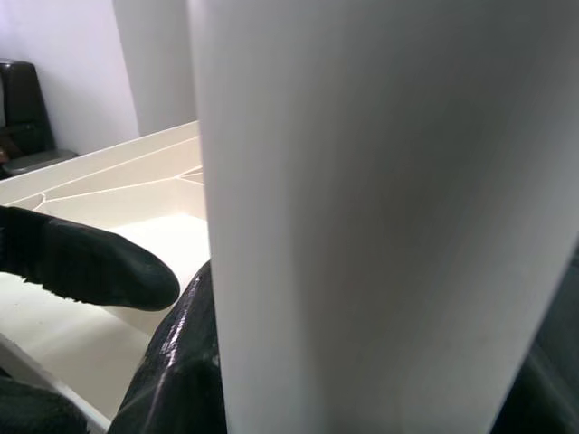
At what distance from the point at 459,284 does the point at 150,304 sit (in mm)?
114

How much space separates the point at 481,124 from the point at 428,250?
18mm

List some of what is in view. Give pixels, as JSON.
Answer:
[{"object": "leg", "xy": [379, 218]}]

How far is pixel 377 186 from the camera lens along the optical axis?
1.86 inches

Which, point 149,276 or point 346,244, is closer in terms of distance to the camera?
point 346,244

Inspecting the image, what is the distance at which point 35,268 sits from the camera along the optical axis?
0.131 metres

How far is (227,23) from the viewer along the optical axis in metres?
0.045

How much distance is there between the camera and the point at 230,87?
0.160ft

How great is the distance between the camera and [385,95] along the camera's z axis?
43 millimetres

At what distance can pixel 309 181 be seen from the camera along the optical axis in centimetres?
4.8

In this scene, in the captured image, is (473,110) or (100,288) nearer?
(473,110)

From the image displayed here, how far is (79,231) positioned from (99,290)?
23 mm

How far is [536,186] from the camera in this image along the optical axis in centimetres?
4.7

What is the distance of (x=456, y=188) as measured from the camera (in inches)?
1.86

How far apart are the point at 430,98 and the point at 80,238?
0.422 feet

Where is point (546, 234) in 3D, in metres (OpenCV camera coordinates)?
(0.035, 0.003, 0.050)

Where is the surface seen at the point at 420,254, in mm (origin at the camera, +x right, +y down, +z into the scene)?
(18, 6, 51)
